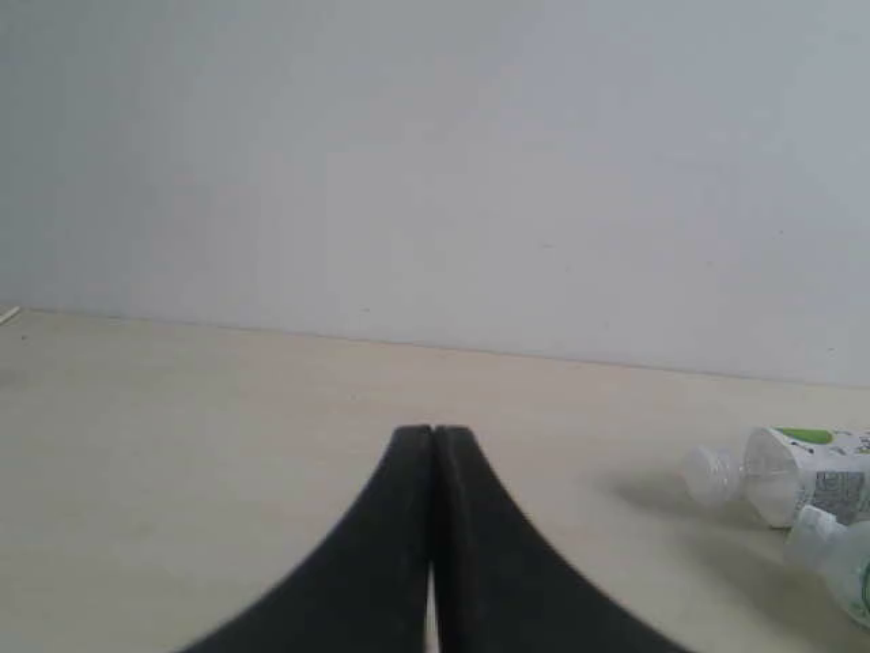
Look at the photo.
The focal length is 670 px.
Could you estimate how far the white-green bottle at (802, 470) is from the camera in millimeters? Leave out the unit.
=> 469
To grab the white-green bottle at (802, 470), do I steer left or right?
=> right
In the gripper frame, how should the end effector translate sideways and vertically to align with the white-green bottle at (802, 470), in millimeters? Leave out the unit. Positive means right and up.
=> 255, -205
